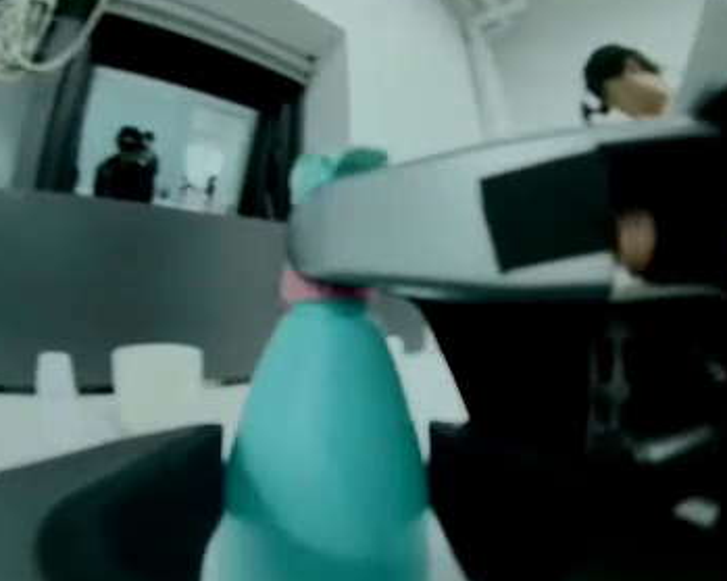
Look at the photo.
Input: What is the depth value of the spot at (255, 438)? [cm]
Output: 9.6 centimeters
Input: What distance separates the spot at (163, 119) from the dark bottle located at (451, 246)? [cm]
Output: not in this picture
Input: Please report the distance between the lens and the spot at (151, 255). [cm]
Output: 33.8 centimeters
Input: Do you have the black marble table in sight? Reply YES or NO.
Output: NO
